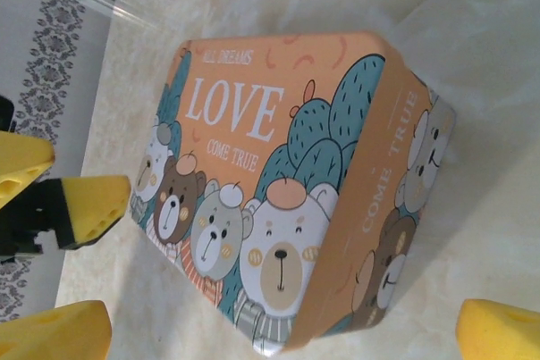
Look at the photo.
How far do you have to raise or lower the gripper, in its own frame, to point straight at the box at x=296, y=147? It's 2.5 centimeters up.
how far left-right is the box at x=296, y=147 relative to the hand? Best guess: 0.5 centimeters right.
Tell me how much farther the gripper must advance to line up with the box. I'd say 6.5 centimeters.
